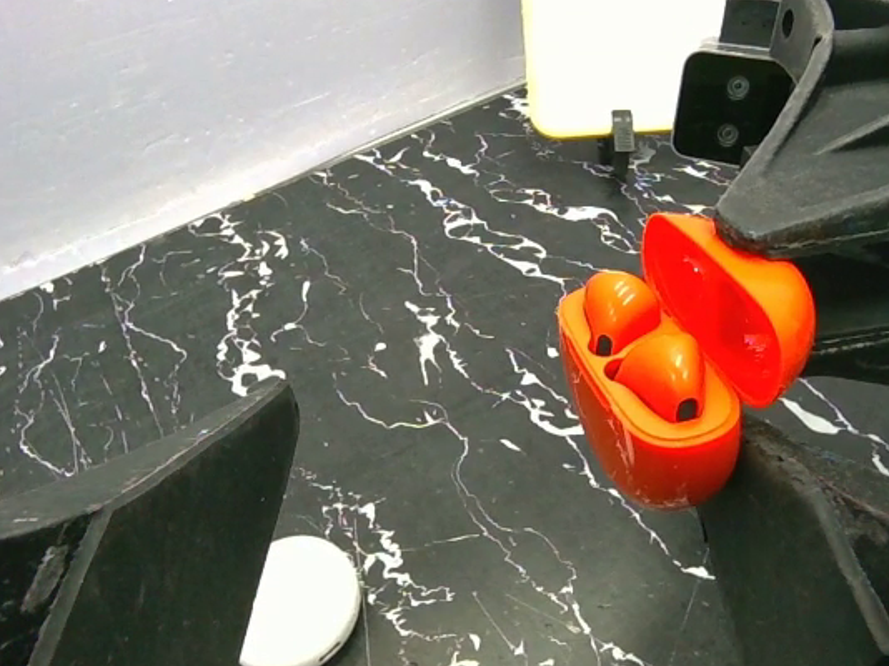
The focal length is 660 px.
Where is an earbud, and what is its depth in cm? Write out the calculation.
Position in the image: (623, 312)
Edges: (622, 272), (622, 348)
Span in the image = 348 - 272 = 76 px
Actual span: about 1.5 cm
Distance from the camera = focal length * actual span / span in the image = 660 * 1.5 / 76 = 13.0 cm
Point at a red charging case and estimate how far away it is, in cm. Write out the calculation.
Position in the image: (708, 337)
Edges: (599, 457), (739, 252)
Span in the image = sqrt((739 - 599)^2 + (457 - 252)^2) = 248 px
Actual span: about 4.5 cm
Distance from the camera = focal length * actual span / span in the image = 660 * 4.5 / 248 = 12.0 cm
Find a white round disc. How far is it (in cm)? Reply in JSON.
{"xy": [308, 600], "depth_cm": 22.9}
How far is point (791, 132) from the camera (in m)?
0.136
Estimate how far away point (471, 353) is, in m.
0.336
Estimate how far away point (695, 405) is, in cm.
10.5
